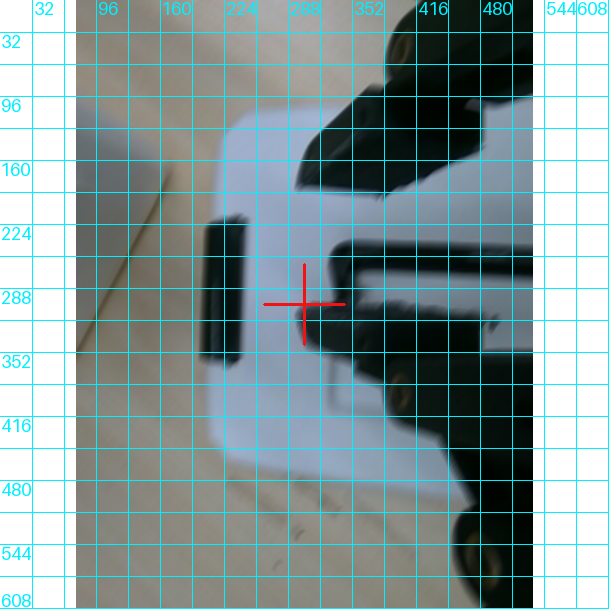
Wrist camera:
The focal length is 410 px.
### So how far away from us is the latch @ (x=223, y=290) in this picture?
0.199 meters

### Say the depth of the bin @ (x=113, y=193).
0.192 meters

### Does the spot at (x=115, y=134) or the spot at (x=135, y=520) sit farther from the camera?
the spot at (x=135, y=520)

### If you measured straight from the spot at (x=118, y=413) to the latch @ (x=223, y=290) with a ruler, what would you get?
0.113 meters

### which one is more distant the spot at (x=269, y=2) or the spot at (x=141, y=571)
the spot at (x=141, y=571)

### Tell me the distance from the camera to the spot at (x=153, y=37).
0.226 meters

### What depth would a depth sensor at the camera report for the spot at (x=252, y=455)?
0.204 meters

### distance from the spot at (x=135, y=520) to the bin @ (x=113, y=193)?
0.192 meters

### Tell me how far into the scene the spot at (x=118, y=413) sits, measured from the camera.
0.249 meters

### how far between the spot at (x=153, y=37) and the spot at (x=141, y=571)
0.314 meters

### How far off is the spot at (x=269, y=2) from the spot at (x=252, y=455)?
0.235 meters

